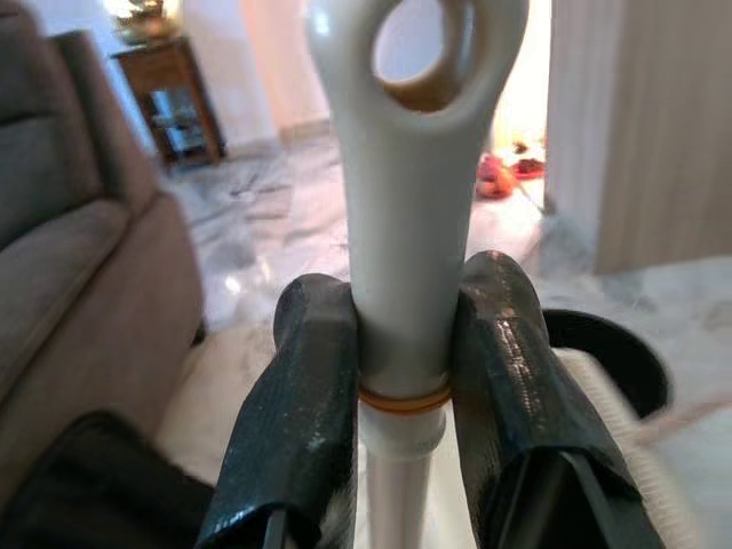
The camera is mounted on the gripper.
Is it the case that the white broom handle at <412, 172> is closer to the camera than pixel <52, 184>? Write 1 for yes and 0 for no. 1
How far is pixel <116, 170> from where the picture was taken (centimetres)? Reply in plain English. Measured from the camera, pixel <116, 170> is 98.6 centimetres away.
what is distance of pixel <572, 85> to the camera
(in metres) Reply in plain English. Seen from the camera, pixel <572, 85> lies at a depth of 1.205 metres.
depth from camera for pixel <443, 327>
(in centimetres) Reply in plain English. The distance from the camera to pixel <443, 327> is 8.4 centimetres.
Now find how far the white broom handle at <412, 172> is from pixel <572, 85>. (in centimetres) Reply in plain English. The direct distance between pixel <572, 85> and the white broom handle at <412, 172> works out to 134.3 centimetres.
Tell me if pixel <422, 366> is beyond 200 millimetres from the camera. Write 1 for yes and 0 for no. 0
